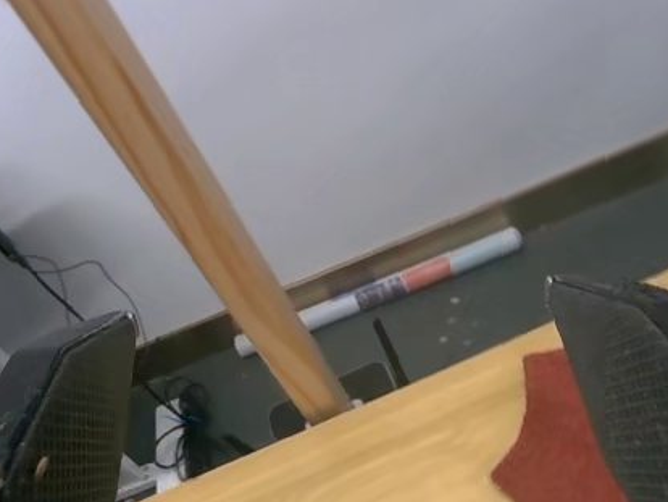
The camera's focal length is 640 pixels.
Input: Can you tell if the point at (215, 488) is closer to the camera than the point at (57, 20)? True or false?
Output: False
Input: Quick one: depth of the point at (460, 367), in cm? Roughly is fine.
Output: Looks like 33 centimetres.
Input: Which has the larger distance to the camera, the point at (297, 357) or the point at (588, 346)?
Output: I'd go with the point at (297, 357).
Input: depth from camera for the point at (362, 447)
Use cm. Roughly is fine.
Output: I'd say 31 centimetres.
Input: Please report the distance between the lens and the point at (100, 84). Use cm. Roughly is fine.
Output: About 23 centimetres.
Input: How far apart, point to point, are the point at (362, 447) and the point at (460, 367), in cm? Roughly is fine.
Output: About 7 centimetres, straight-line.
Input: How long would a straight line from the point at (297, 357) to the point at (100, 84) be, in cm? Roughly is fine.
Output: Roughly 15 centimetres in a straight line.
Input: Compute the norm of the vector from the point at (588, 346) to the point at (57, 20). Use cm. Roughly is fine.
Output: Looks like 20 centimetres.
